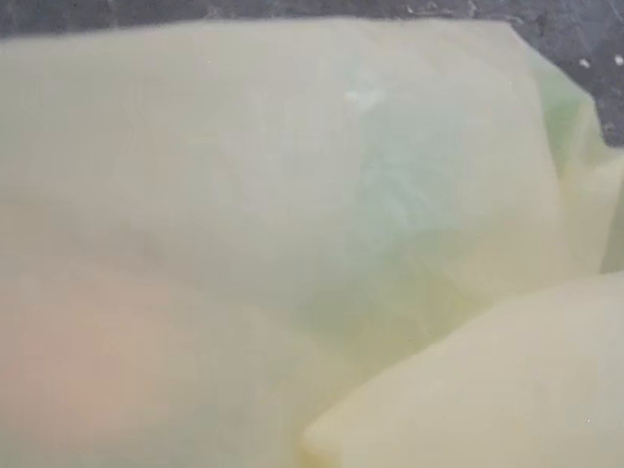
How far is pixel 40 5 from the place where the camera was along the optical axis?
0.21m

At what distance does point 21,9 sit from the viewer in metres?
0.21

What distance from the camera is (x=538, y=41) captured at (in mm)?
185

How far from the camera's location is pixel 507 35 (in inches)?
7.36

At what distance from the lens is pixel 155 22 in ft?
0.66
